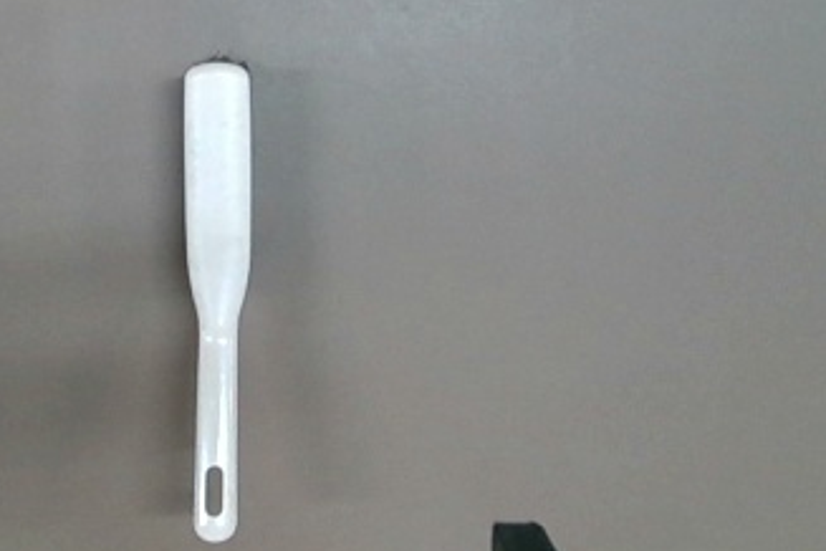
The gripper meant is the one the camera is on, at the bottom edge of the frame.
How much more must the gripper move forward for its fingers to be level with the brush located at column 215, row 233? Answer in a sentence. The brush located at column 215, row 233 is 42.3 centimetres ahead.
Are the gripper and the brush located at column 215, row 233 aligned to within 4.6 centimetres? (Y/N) Y
